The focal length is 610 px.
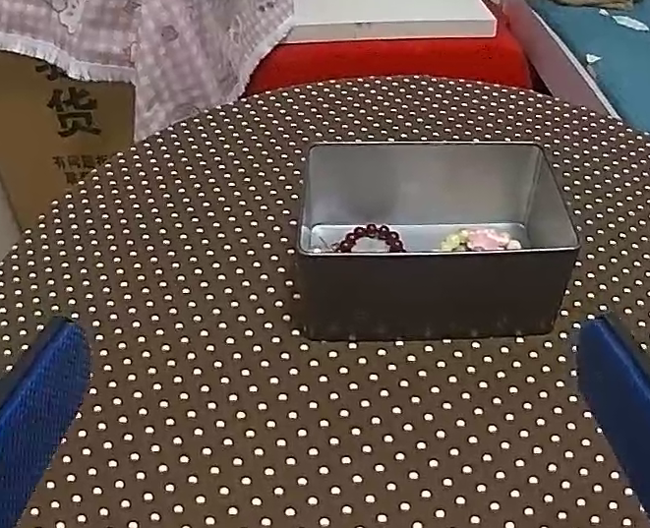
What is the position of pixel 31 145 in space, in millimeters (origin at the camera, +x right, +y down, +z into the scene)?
(-584, -216, 1095)

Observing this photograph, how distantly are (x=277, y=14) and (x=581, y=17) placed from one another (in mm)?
752

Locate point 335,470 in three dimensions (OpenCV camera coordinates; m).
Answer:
(0.005, 0.102, 0.288)

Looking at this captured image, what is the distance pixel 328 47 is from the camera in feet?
4.470

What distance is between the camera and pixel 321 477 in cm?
28.5

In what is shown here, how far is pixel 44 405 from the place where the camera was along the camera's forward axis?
9.2 cm

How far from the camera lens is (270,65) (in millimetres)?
1365

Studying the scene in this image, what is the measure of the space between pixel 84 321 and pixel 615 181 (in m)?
0.392

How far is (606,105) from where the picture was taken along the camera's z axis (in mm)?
1088

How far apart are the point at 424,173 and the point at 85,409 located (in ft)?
0.802

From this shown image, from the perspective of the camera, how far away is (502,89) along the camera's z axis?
52.8 centimetres

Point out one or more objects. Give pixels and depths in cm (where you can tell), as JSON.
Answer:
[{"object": "dark red bead bracelet", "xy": [370, 242]}, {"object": "metal tin", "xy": [518, 170], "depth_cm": 36.5}, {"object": "round brown dotted table", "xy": [335, 524], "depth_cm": 26.8}, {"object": "red stool", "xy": [385, 63]}]

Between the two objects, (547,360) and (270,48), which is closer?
(547,360)

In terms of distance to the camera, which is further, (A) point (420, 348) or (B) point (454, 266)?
(A) point (420, 348)

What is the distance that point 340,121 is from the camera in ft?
1.645

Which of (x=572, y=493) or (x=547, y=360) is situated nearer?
(x=572, y=493)

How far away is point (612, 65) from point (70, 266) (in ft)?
3.812

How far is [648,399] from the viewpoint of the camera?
0.084 m
